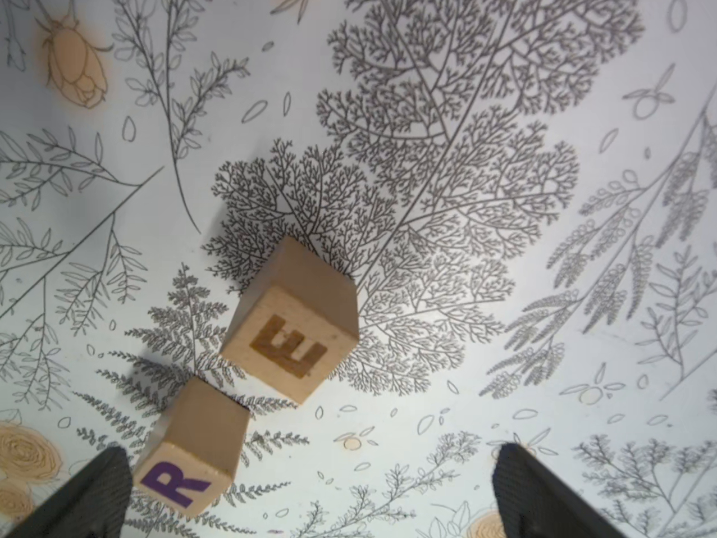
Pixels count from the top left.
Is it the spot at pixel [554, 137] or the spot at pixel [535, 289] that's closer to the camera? The spot at pixel [554, 137].
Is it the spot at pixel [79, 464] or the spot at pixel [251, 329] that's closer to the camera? The spot at pixel [251, 329].
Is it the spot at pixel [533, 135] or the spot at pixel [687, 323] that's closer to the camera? The spot at pixel [533, 135].
